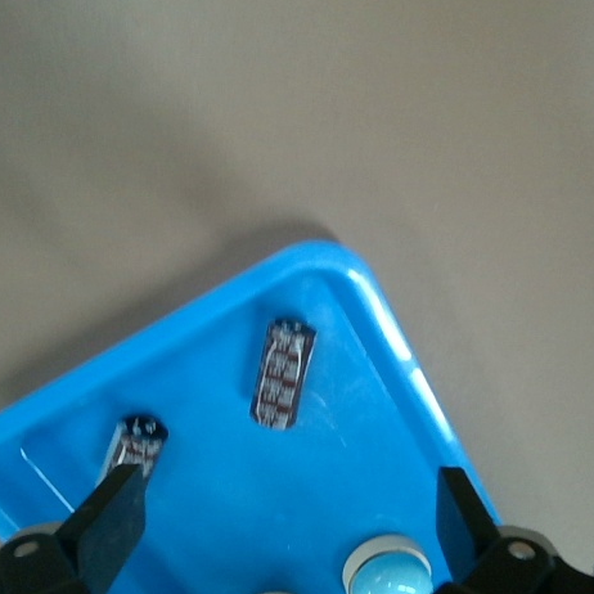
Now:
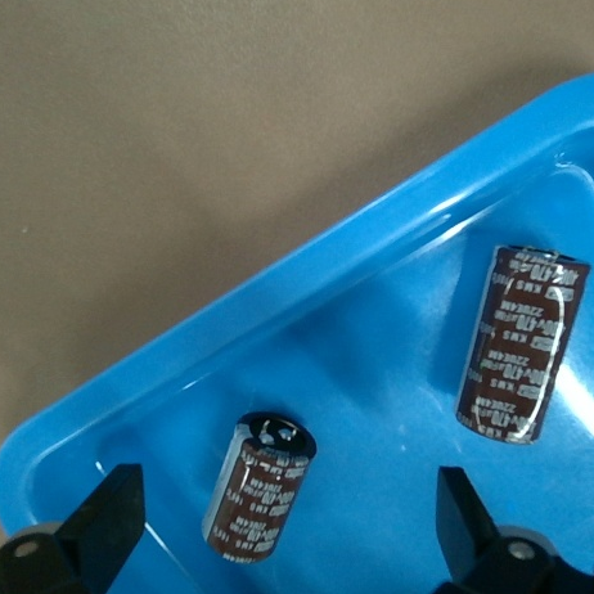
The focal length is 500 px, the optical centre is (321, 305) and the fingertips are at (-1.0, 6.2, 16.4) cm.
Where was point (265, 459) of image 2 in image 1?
[135, 442]
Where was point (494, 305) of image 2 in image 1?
[265, 354]
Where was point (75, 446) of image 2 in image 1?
[7, 440]
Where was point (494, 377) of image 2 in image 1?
[266, 392]
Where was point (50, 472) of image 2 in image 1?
out of view
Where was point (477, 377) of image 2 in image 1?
[258, 392]
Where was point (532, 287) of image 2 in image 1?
[282, 346]
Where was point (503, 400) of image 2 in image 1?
[270, 405]
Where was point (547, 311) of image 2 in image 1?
[290, 359]
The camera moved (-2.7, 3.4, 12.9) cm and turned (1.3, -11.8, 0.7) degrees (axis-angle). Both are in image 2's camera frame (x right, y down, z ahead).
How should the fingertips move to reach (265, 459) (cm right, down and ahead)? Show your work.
In image 1: (135, 442)
Lens distortion: small, but the shift is too small to rely on once the turn is undone
Depth ≈ 16.4 cm
Right of the camera = (x − centre x) × depth / focal length = (265 − 321) × 16.4 / 500 = -1.8 cm
Down from the camera = (y − centre y) × depth / focal length = (459 − 305) × 16.4 / 500 = 5.1 cm
Offset = (right, down, depth) − fingertips = (-1.8, 5.1, 16.4) − (-1.0, 6.2, 16.4) = (-0.8, -1.1, 0.0) cm
Between the fingers? maybe
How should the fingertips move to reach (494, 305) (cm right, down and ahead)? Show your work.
In image 1: (265, 354)
Lens distortion: small
Corrected for the turn = (265, 354) rotated by (-1.3, 11.8, -0.7) degrees = (369, 365)
Shift in x = 369 − 494 = -125 px
Pixels from centre = 369 − 321 = 48 px
Depth = (focal length × move right − pixels from centre × move ahead) / shift = (500 × (-2.7) − 48 × 12.9) / (-125) = (-1350 − 619.2) / (-125) = -1969.2 / (-125) = 15.8 cm
Right of the camera = (x − centre x) × depth / focal length = (494 − 321) × 15.8 / 500 = 5.5 cm
Down from the camera = (y − centre y) × depth / focal length = (305 − 305) × 15.8 / 500 = 0.0 cm
Offset = (right, down, depth) − fingertips = (5.5, 0.0, 15.8) − (-1.0, 6.2, 16.4) = (6.5, -6.2, -0.6) cm
Between the fingers? no
